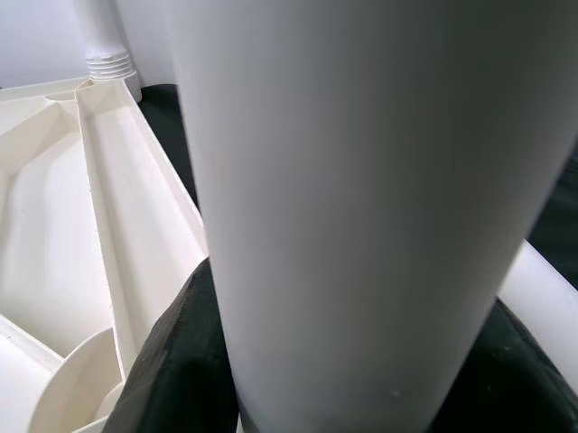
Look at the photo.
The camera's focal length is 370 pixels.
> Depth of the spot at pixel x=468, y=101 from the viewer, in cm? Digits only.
4.2
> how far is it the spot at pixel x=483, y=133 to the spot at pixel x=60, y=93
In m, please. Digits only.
0.467
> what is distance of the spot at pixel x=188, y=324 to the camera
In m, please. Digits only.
0.061
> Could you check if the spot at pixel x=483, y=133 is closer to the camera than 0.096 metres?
Yes
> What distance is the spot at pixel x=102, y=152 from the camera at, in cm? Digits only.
37.5
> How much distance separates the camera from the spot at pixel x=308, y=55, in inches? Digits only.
1.6
